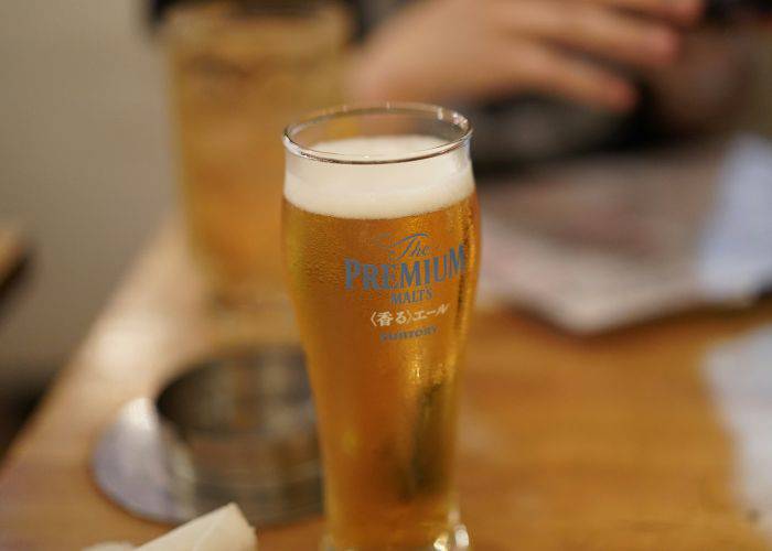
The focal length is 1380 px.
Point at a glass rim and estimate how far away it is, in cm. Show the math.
Position in the image: (375, 110)
Edges: (282, 137), (470, 126)
Apparent span = √((470 - 282)² + (137 - 126)²) = 188 px
Actual span ≈ 6.6 cm
Depth = focal length · actual span / apparent span = 1380 · 6.6 / 188 = 48.4 cm
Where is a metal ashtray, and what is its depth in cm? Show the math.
Position in the image: (218, 443)
Edges: (95, 474), (313, 419)
Apparent span = √((313 - 95)² + (474 - 419)²) = 225 px
Actual span ≈ 9.1 cm
Depth = focal length · actual span / apparent span = 1380 · 9.1 / 225 = 55.8 cm
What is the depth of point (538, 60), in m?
0.756
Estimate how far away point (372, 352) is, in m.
0.462
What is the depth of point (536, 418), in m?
0.598
